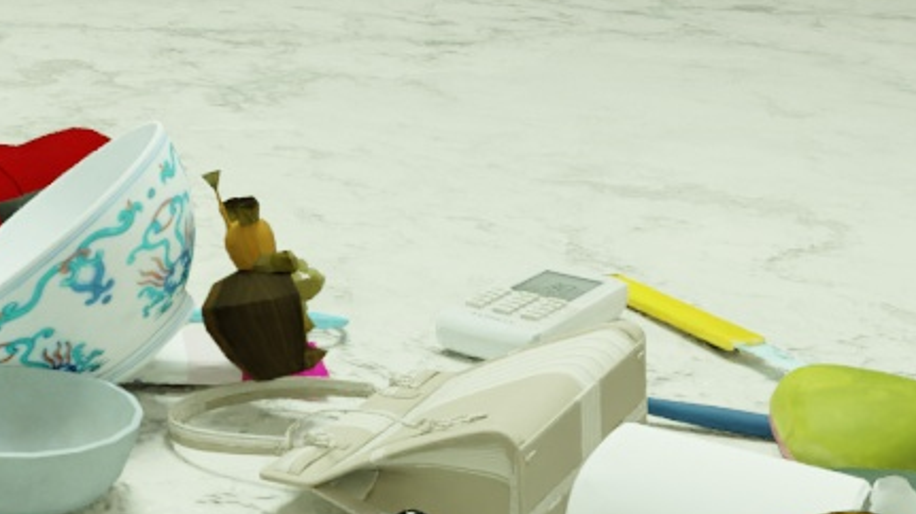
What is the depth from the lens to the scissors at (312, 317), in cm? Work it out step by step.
Opposite edges: (190, 316), (349, 320)
Actual span across the line of sight ≈ 8.1 cm
Span in the image = sqrt((349 - 190)^2 + (320 - 316)^2) = 159 px
Focal length ≈ 1950 px
Depth = focal length * actual span / span in the image = 1950 * 8.1 / 159 = 99.3 cm
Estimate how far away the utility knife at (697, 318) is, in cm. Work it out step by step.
Opposite edges: (614, 279), (803, 362)
Actual span across the line of sight ≈ 11.4 cm
Span in the image = sqrt((803 - 614)^2 + (362 - 279)^2) = 206 px
Depth = focal length * actual span / span in the image = 1950 * 11.4 / 206 = 107.9 cm
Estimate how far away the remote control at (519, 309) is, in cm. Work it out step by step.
Opposite edges: (436, 340), (623, 282)
Actual span across the line of sight ≈ 10.6 cm
Span in the image = sqrt((623 - 436)^2 + (340 - 282)^2) = 196 px
Depth = focal length * actual span / span in the image = 1950 * 10.6 / 196 = 105.5 cm
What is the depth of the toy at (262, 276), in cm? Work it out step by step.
Opposite edges: (255, 197), (255, 381)
Actual span across the line of sight ≈ 8.4 cm
Span in the image = 381 - 197 = 184 px
Depth = focal length * actual span / span in the image = 1950 * 8.4 / 184 = 89.0 cm
